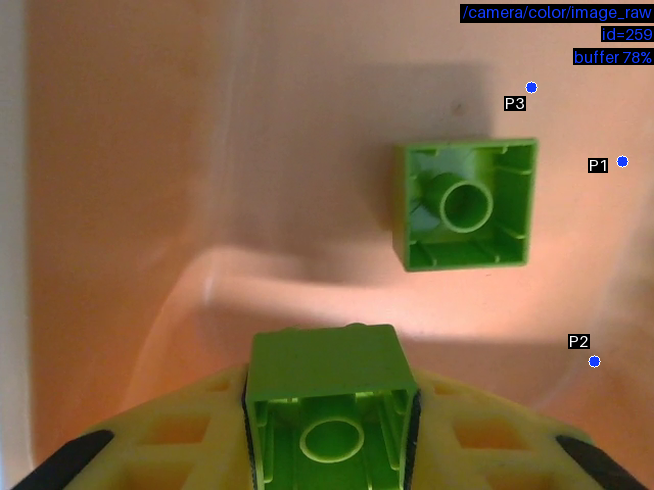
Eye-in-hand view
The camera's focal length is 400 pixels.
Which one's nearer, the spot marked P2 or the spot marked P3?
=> spot marked P3
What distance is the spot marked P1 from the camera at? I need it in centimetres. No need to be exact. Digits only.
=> 12
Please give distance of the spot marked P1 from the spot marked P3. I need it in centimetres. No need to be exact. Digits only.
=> 4
